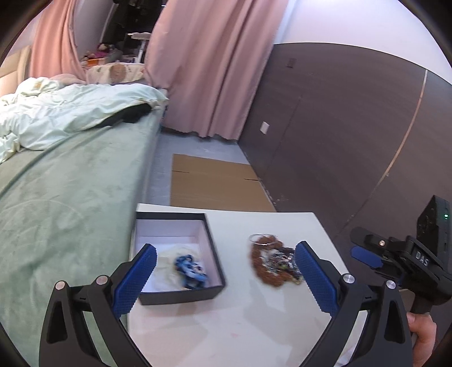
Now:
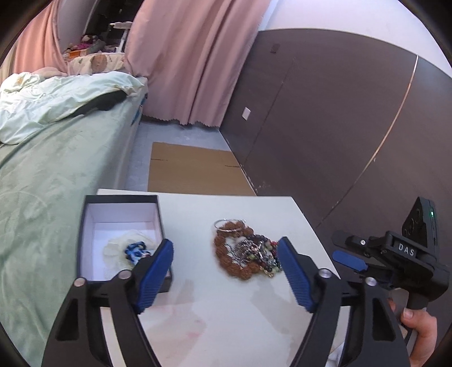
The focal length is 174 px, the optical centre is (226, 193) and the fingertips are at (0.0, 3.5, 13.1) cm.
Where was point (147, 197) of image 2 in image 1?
[194, 214]
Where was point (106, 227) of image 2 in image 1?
[151, 241]
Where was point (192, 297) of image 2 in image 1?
[234, 302]
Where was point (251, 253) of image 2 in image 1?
[282, 263]
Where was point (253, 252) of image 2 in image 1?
[284, 262]
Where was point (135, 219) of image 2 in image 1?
[179, 233]
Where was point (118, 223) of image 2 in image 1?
[163, 237]
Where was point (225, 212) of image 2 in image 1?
[258, 227]
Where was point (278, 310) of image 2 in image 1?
[305, 314]
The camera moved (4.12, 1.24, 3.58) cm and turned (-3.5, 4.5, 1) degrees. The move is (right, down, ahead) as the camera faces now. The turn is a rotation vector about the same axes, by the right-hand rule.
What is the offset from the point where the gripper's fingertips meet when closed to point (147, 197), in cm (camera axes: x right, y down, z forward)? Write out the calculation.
In image 1: (194, 214)
Lens distortion: too large to triangulate
Depth ≈ 21.9 cm
Right of the camera ≈ -10.7 cm
Down from the camera ≈ 0.5 cm
From the fingertips = (right, down, depth) − fingertips = (-10.7, 0.5, 21.9) − (0.0, 3.5, 13.1) = (-10.7, -3.0, 8.8) cm
Between the fingers? no
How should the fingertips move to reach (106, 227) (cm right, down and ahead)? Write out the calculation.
In image 1: (151, 241)
Lens distortion: too large to triangulate
Depth ≈ 21.2 cm
Right of the camera ≈ -17.9 cm
Down from the camera ≈ 5.2 cm
From the fingertips = (right, down, depth) − fingertips = (-17.9, 5.2, 21.2) − (0.0, 3.5, 13.1) = (-17.9, 1.7, 8.1) cm
Between the fingers? no
